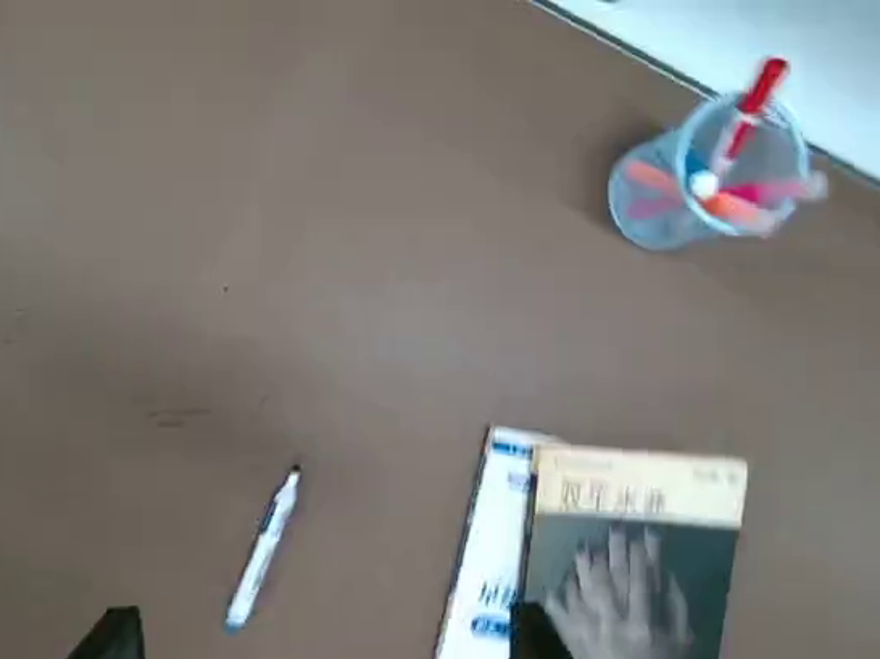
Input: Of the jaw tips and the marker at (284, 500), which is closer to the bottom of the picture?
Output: the jaw tips
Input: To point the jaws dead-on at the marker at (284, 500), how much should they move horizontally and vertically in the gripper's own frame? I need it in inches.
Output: left: 2.2 inches, down: 2.7 inches
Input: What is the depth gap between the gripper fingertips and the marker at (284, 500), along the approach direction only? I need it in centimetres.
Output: roughly 31.8 centimetres
